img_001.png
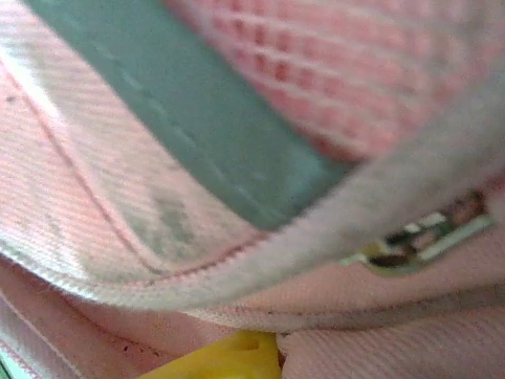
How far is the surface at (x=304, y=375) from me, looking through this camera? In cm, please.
6.2

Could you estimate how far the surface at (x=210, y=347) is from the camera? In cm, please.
8.0

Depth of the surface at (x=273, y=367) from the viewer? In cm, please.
7.1

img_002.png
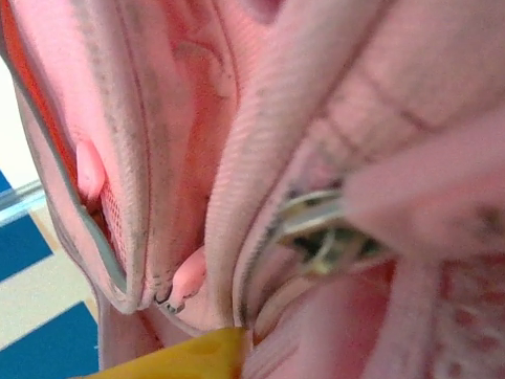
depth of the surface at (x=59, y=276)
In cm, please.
81.1

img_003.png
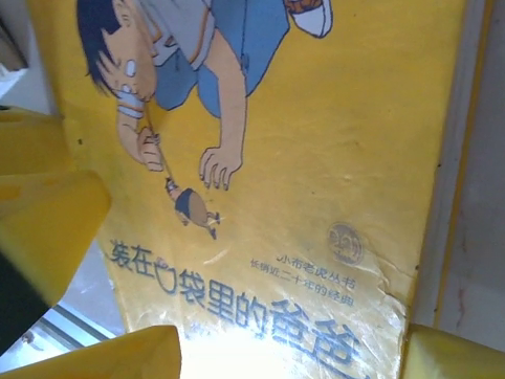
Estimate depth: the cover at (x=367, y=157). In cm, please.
8.8

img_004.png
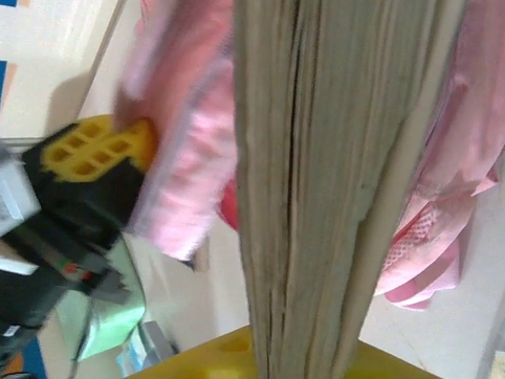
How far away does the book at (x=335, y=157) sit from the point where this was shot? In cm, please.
6.0

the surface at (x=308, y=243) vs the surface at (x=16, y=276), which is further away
surface at (x=16, y=276)

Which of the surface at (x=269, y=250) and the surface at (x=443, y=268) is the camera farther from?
surface at (x=443, y=268)

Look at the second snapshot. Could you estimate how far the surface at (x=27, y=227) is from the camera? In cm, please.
82.8

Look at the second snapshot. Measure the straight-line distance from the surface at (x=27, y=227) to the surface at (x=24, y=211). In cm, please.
3.3

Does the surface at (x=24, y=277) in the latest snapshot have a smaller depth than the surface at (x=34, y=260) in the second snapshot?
Yes.

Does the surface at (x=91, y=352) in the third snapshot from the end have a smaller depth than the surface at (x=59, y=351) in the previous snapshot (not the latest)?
No.

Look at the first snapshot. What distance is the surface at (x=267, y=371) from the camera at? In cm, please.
6.9

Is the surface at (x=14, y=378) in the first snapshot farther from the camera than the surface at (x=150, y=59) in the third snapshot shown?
Yes.

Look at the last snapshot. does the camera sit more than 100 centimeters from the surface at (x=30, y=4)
No.

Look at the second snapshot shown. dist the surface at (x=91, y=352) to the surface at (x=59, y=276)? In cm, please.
16.0

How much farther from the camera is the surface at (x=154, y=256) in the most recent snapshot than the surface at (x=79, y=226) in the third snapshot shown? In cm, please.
53.6

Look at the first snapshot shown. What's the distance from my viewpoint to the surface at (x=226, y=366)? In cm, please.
7.2

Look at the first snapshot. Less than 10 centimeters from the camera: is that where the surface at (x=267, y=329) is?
Yes.

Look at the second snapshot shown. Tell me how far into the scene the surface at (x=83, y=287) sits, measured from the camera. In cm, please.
81.3

